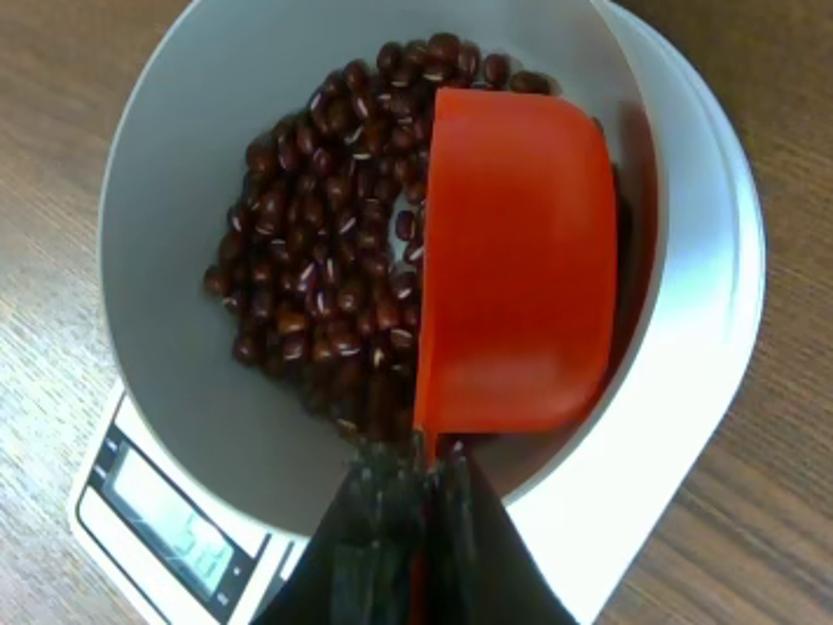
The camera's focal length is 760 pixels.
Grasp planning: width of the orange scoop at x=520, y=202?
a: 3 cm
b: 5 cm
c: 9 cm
a
